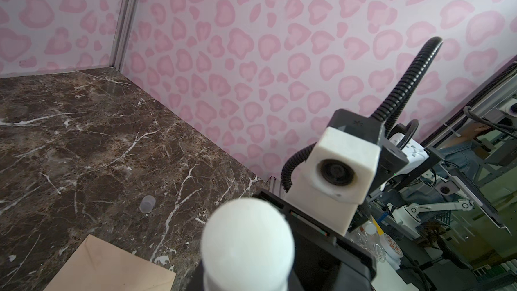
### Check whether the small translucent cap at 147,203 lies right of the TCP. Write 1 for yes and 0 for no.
0

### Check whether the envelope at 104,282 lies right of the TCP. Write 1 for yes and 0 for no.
0

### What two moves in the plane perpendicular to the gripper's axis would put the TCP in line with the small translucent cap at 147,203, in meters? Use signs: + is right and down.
(-0.188, 0.195)

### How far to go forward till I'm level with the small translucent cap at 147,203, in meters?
0.242

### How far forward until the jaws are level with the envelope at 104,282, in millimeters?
117

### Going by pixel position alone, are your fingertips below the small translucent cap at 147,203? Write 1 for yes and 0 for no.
1

